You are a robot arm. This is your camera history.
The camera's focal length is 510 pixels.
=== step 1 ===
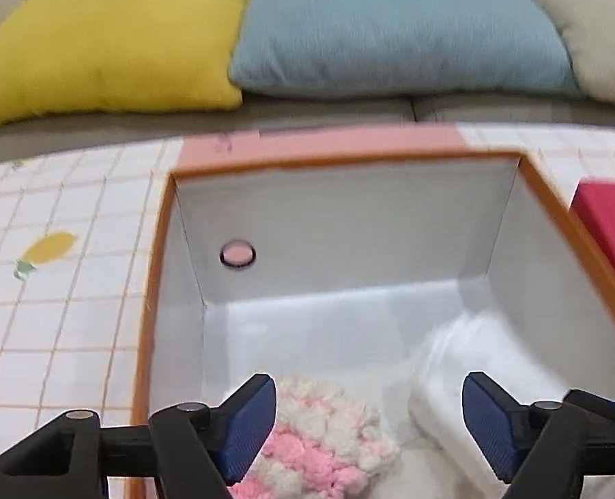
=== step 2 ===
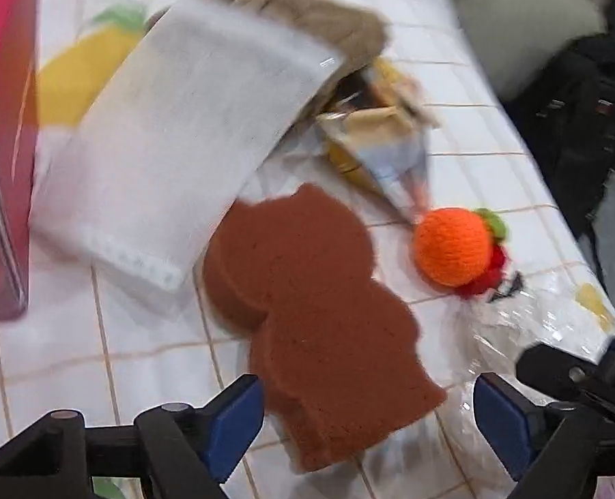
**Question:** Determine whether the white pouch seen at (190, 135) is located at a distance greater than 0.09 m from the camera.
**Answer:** yes

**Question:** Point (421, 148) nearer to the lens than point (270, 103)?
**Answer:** no

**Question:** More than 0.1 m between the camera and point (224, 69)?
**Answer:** yes

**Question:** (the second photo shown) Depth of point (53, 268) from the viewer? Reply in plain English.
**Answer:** 0.206 m.

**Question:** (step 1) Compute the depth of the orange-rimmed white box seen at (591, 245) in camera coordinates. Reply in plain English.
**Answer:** Roughly 0.227 m.

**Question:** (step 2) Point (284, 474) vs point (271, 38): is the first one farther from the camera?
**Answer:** no

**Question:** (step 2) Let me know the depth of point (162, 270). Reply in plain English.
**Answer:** Point (162, 270) sits about 0.202 m away.

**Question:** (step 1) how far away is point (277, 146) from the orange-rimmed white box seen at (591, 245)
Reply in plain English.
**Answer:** 0.348 m or so.

